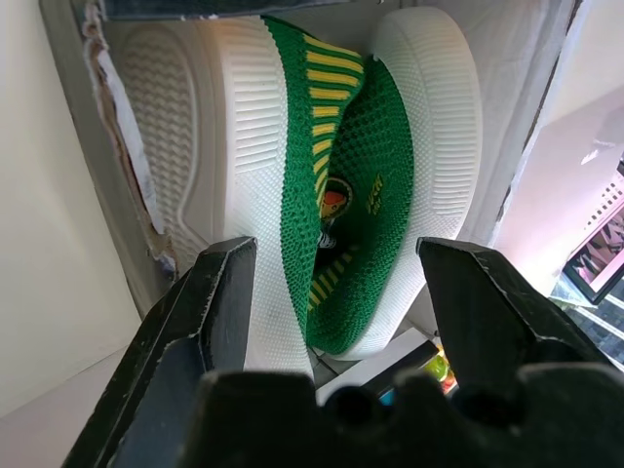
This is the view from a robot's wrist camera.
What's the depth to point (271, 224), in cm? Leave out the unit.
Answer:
10.5
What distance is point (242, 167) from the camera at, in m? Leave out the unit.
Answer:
0.094
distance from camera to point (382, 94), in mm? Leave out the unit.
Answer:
126
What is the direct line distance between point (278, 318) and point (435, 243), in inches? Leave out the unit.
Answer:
2.0
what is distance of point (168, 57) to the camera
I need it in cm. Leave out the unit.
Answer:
8.2
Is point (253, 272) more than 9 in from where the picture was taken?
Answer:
No
